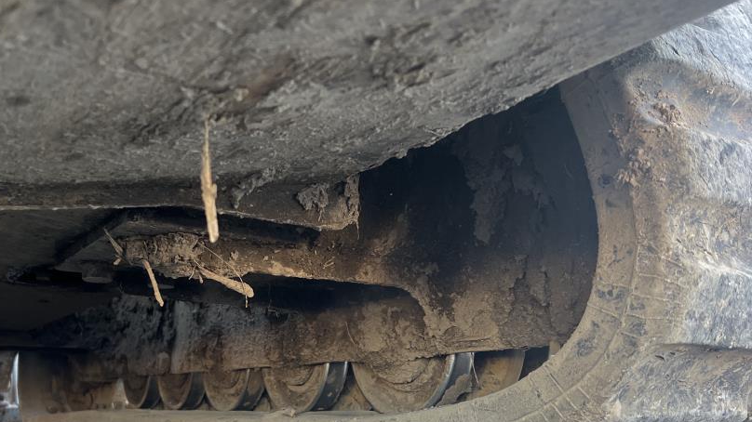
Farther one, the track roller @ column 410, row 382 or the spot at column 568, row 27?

track roller @ column 410, row 382

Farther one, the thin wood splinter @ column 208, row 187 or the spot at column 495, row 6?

thin wood splinter @ column 208, row 187

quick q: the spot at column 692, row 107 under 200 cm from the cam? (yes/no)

yes

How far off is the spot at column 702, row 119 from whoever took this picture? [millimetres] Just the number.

890

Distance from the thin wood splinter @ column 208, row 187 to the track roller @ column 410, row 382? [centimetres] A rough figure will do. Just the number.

65

